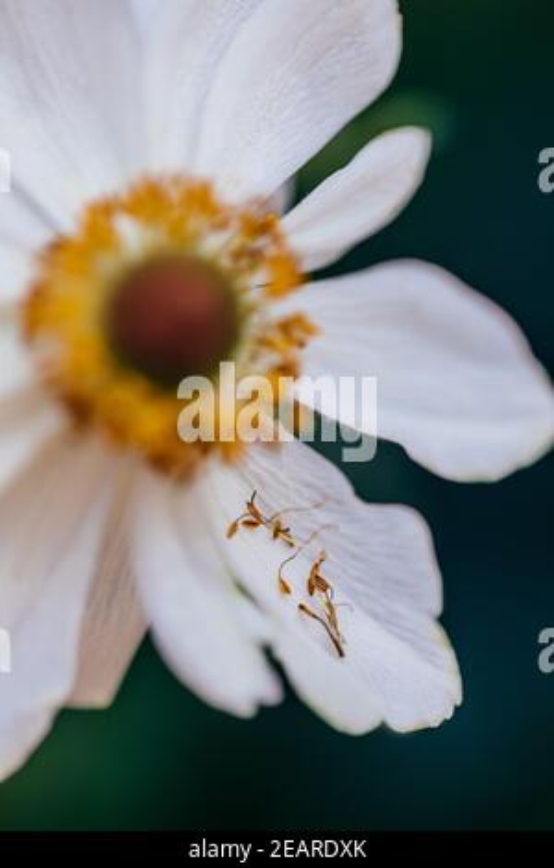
To grasp the white petal at [361, 584], what opening width is needed?
Approximately 14mm
Compute the depth of the ring of yellow stamens in camera coordinates.
Approximately 180mm
52mm of clearance, enough for the ring of yellow stamens?
Yes
How long is it, the white petal at [361, 584]?
Approximately 25mm
